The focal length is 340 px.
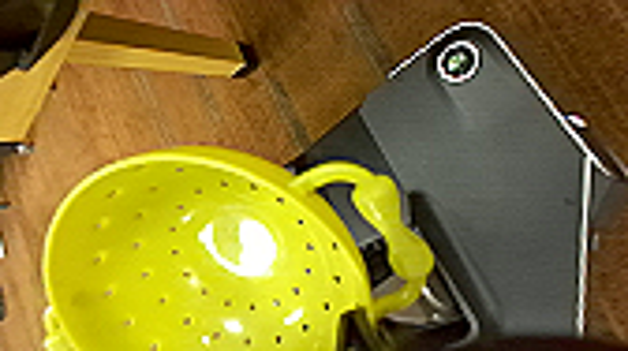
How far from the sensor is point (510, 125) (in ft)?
1.471

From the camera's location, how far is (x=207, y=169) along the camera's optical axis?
146 mm

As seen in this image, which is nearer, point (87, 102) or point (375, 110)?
point (375, 110)

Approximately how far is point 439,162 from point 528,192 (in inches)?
4.75

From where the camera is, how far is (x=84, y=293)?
14.7 centimetres

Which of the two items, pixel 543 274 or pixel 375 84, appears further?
pixel 375 84

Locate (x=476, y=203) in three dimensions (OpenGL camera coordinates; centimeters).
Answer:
(23.1, -4.0, -48.0)

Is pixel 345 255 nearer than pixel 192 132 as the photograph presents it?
Yes

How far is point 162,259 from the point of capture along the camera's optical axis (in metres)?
0.160

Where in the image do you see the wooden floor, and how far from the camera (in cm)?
(177, 98), 131.4 cm

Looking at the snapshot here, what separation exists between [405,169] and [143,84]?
1.297 metres

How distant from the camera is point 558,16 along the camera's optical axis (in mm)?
626

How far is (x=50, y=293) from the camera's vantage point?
142mm

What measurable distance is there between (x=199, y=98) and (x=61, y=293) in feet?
3.883

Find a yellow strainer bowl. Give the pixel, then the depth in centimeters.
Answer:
[196,248], 16.4 centimeters

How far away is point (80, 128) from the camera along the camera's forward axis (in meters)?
1.868

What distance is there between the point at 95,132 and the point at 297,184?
6.579 ft

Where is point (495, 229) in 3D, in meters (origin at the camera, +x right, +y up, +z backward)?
(0.250, -0.075, -0.467)

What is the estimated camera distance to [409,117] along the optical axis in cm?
52.7
